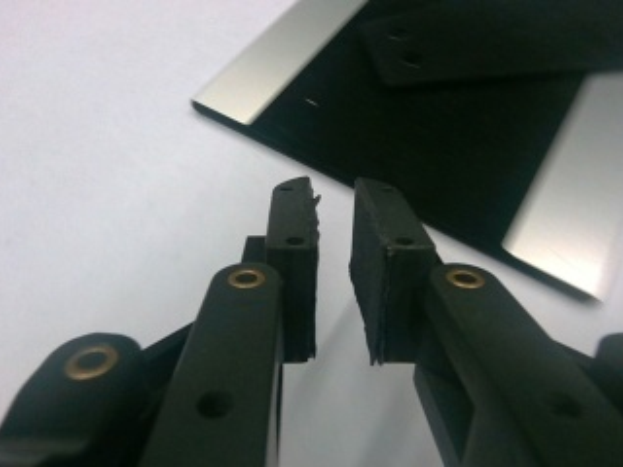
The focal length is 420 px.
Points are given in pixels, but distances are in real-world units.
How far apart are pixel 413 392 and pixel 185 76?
0.521ft

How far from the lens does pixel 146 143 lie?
0.169 meters

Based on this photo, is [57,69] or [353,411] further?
[57,69]

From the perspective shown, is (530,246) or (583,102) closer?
(530,246)

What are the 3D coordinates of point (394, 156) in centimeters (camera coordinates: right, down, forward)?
(3.1, -2.9, 15.9)

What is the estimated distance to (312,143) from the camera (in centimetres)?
16.5

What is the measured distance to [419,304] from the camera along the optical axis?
0.082 m

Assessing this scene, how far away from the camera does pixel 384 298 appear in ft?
0.268

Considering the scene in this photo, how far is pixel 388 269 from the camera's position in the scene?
7.9cm

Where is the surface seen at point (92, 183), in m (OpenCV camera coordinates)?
(-0.084, -0.019, 0.160)

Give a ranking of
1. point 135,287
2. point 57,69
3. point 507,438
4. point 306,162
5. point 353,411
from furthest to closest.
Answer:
point 57,69, point 306,162, point 135,287, point 353,411, point 507,438

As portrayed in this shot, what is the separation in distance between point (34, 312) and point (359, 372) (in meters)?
0.106

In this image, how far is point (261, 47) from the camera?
0.196m

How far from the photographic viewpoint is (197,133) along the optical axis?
171 millimetres

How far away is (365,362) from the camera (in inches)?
4.85

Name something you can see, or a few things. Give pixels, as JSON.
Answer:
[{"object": "mirror", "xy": [479, 117]}]

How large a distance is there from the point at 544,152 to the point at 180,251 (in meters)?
0.138

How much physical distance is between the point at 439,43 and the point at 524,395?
175 mm
